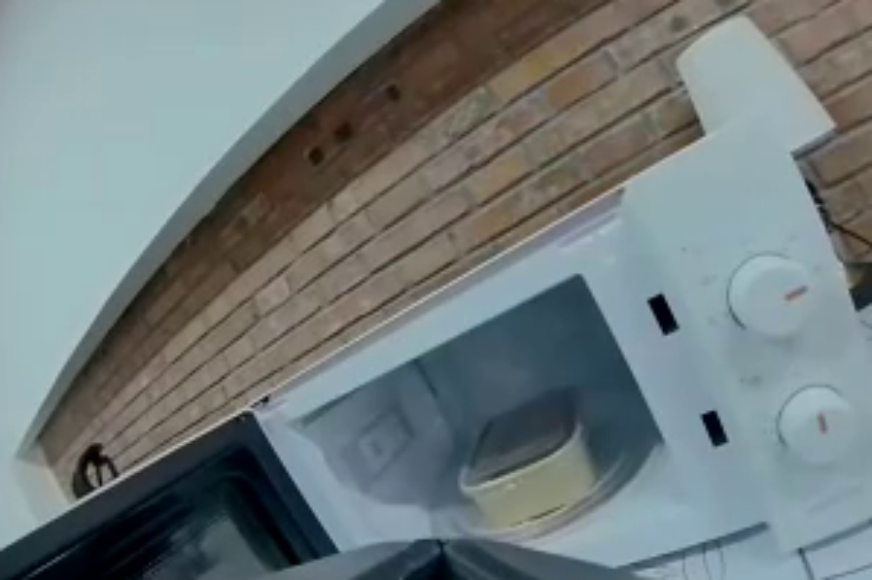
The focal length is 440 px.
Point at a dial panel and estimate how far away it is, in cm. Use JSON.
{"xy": [768, 368], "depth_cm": 19.2}
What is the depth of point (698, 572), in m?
0.25
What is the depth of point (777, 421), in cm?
19.6
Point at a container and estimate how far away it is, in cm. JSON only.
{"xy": [532, 461], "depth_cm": 33.6}
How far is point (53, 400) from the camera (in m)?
1.36
